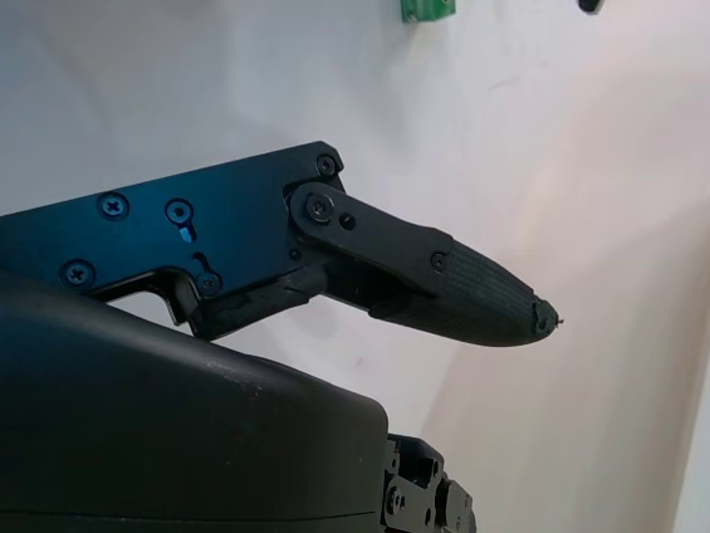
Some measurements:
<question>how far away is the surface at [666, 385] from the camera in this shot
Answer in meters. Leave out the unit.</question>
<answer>0.832</answer>
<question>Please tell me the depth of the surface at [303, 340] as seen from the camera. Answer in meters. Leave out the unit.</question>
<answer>0.371</answer>
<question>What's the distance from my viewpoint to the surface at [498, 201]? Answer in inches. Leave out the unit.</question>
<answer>25.3</answer>
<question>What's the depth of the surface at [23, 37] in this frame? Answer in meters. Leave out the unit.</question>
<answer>0.186</answer>
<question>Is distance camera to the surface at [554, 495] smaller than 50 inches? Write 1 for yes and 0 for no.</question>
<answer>1</answer>
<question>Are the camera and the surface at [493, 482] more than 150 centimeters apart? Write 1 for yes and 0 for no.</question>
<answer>0</answer>
